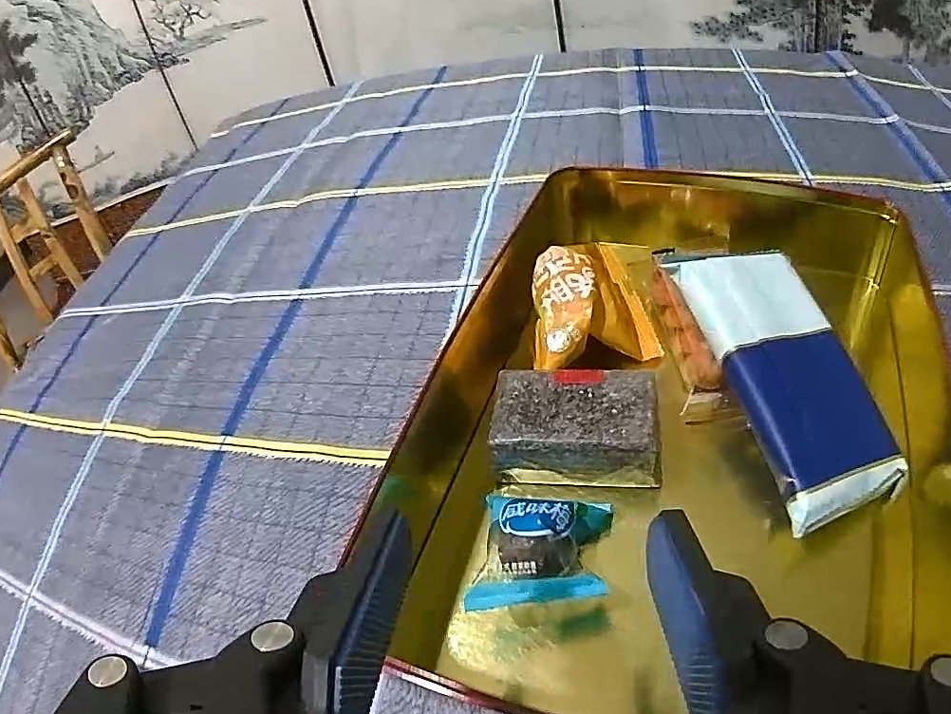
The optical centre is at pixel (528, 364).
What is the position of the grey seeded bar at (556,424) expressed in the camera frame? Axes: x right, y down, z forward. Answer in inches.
0.4, 0.7, 7.9
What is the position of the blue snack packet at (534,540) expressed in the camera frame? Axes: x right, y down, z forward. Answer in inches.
0.1, 2.0, 6.8
